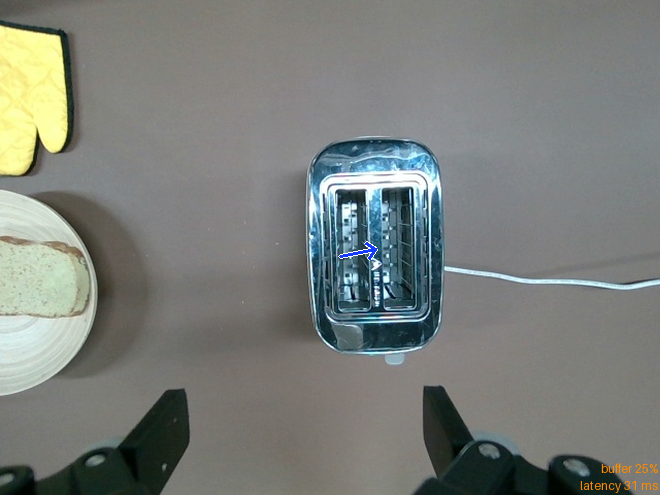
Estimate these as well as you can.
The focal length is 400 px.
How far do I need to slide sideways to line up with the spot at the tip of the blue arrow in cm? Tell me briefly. Maybe 6.3 cm right.
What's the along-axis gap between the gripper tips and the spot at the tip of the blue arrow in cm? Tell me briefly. About 29.5 cm, forward only.
